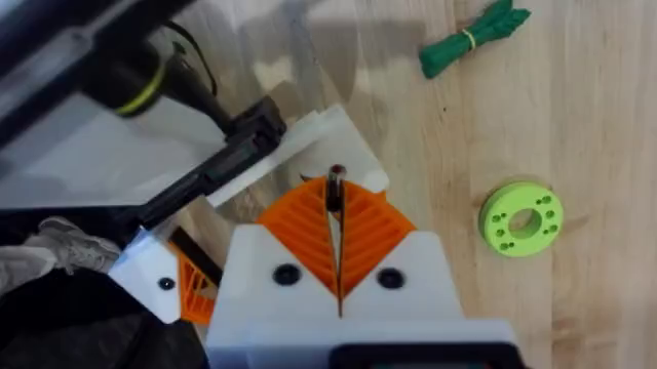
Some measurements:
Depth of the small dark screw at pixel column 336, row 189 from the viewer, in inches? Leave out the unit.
7.2

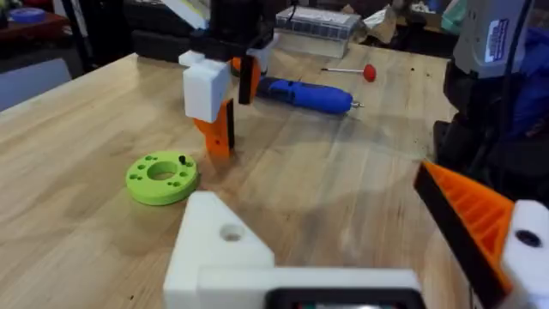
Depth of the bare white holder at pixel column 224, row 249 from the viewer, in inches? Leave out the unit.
4.9

